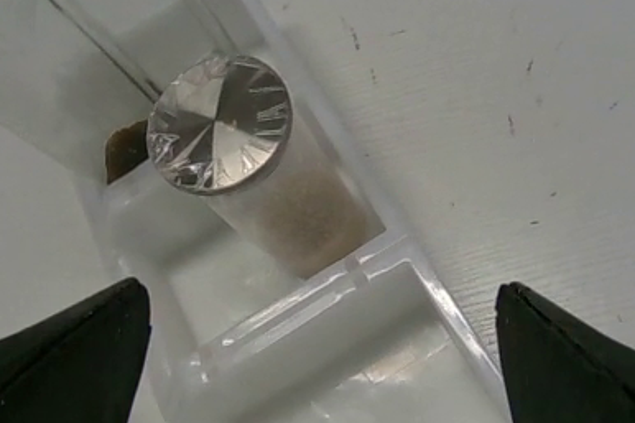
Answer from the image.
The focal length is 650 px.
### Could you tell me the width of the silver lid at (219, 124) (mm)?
66

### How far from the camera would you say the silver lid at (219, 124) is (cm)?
28.5

